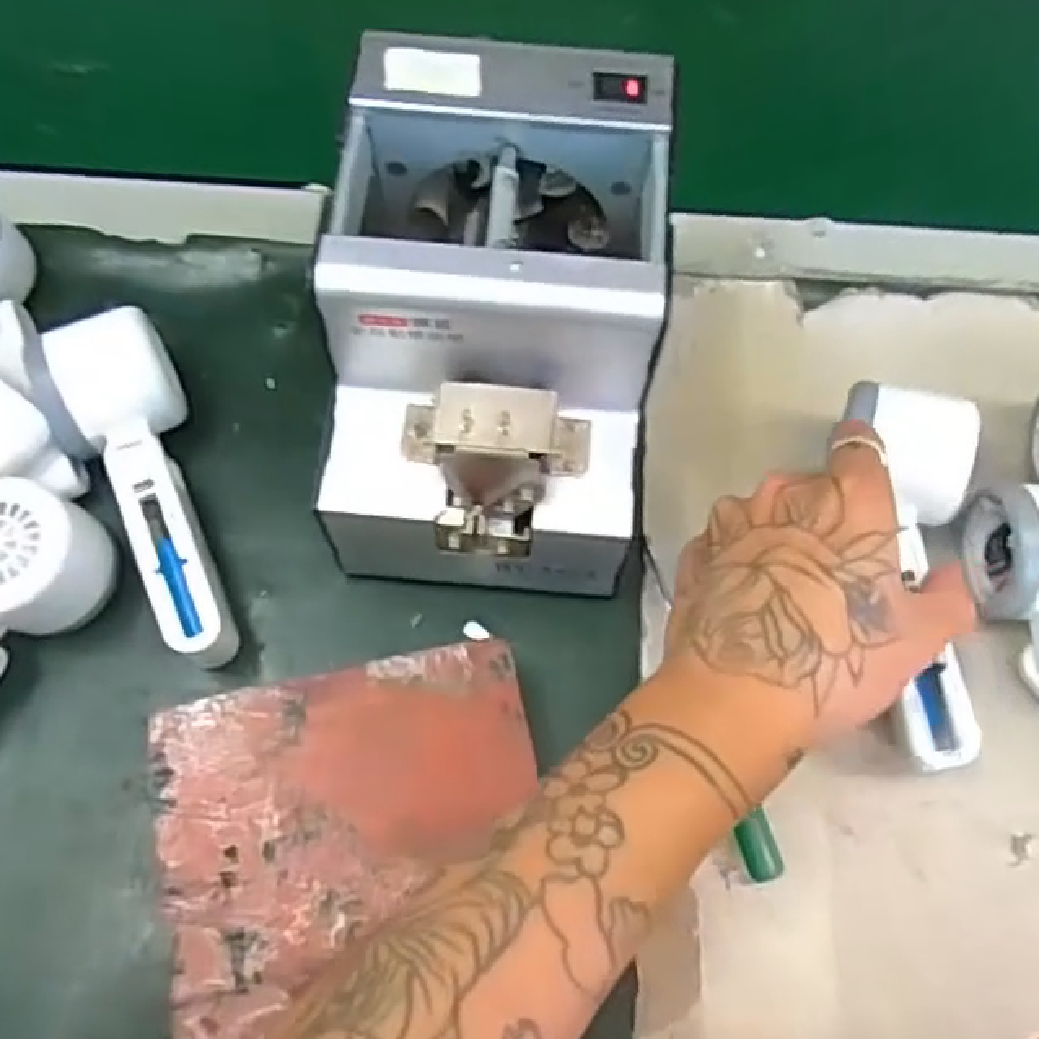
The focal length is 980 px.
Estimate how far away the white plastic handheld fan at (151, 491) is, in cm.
42.8
